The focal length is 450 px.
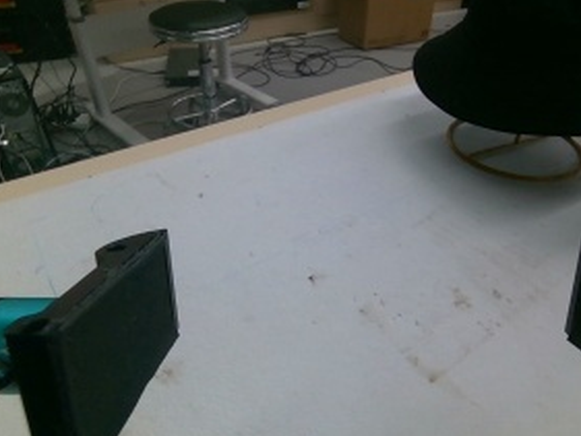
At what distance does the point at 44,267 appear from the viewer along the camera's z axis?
38.0 cm

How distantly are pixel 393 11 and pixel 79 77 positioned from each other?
5.994 feet

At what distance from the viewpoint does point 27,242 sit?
0.405m

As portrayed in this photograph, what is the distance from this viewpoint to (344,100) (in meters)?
0.622

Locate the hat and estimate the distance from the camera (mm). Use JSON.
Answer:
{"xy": [559, 52], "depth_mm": 389}

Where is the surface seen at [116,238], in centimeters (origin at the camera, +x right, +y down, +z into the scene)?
(-15.1, 1.8, 40.6)

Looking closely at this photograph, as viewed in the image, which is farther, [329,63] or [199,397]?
[329,63]

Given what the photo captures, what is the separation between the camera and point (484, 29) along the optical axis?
16.88 inches

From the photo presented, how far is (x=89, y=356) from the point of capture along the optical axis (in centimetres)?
6.6

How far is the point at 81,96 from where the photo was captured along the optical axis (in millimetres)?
2119

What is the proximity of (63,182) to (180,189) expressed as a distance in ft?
0.437

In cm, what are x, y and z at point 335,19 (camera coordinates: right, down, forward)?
(31.4, -135.1, 306.6)

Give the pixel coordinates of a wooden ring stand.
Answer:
(513,151)

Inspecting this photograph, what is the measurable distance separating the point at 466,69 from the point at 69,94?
6.726ft

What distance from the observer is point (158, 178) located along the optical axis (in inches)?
18.85

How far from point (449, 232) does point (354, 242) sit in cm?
9.0

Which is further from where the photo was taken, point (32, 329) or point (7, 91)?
point (7, 91)

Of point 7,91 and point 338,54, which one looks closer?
point 7,91

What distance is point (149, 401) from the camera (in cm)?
28.2
